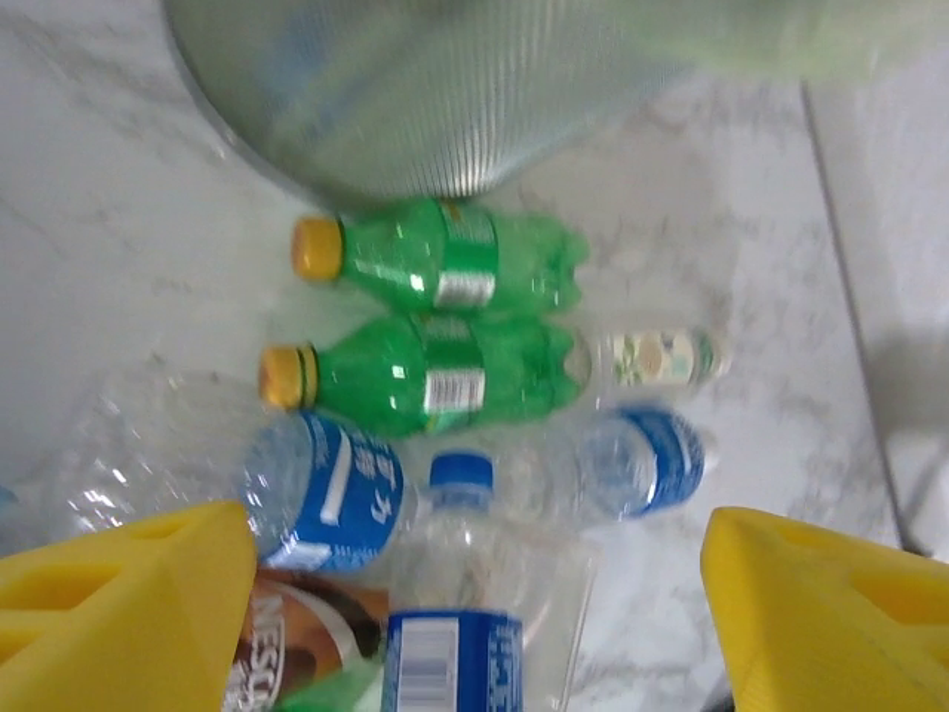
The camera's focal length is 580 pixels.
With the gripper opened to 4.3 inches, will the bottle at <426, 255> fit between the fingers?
Yes

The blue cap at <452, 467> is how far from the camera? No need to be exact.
11 inches

